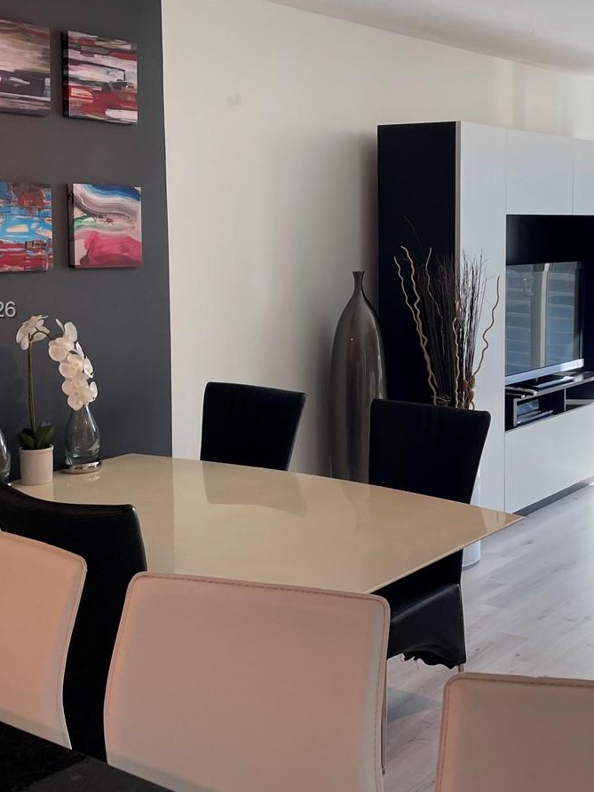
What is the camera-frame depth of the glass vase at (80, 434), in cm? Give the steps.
Opposite edges: (86, 404), (86, 472)
Actual size parallel to the image plane ≈ 23.9 cm
Size in the image = 472 − 404 = 68 px
Focal length ≈ 1070 px
Depth = focal length × actual size / size in the image = 1070 × 23.9 / 68 = 376.1 cm
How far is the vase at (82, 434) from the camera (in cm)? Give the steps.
Opposite edges: (83, 405), (83, 473)
Actual size parallel to the image plane ≈ 23.4 cm
Size in the image = 473 − 405 = 68 px
Depth = focal length × actual size / size in the image = 1070 × 23.4 / 68 = 368.2 cm
